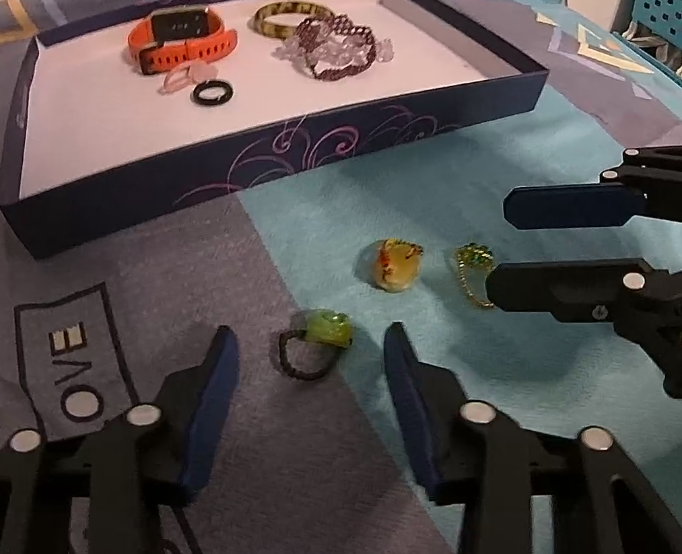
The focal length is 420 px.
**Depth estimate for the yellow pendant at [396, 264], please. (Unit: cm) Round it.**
The camera is 15 cm from the yellow pendant at [396, 264].

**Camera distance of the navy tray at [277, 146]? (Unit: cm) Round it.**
The depth is 16 cm.

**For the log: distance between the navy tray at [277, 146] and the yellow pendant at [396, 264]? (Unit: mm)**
I'd say 66 mm.

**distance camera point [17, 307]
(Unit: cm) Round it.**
It's roughly 12 cm from the lens.

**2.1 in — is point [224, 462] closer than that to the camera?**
no

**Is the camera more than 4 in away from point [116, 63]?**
yes

